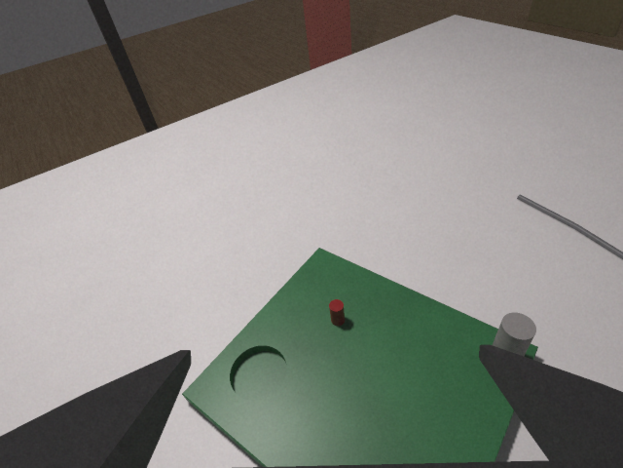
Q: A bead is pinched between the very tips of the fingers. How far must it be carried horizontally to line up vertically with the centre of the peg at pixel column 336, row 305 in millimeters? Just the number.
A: 94
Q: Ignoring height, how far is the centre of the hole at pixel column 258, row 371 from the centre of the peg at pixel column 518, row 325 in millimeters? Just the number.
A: 154
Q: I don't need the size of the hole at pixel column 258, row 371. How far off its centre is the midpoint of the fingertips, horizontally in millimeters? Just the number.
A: 81
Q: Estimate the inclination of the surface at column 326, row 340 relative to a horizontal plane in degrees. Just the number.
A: 0
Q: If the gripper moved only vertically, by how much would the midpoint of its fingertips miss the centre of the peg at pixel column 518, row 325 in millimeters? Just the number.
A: 114
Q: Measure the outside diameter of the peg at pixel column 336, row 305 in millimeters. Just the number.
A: 10
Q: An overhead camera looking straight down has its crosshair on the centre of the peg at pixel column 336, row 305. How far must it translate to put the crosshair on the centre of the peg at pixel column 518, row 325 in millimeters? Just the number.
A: 107
